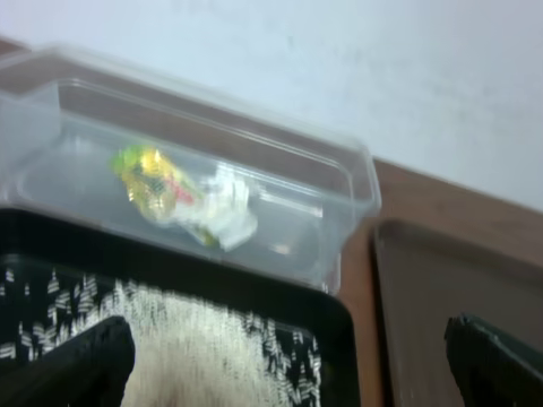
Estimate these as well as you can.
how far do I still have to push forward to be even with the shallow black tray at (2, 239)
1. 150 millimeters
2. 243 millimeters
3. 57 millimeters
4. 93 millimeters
1.
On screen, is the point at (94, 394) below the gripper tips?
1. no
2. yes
2.
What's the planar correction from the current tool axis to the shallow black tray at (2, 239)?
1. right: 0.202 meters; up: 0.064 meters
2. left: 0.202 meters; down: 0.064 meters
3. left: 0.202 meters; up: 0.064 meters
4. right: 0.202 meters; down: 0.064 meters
2.
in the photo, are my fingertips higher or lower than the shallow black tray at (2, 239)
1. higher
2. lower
2.
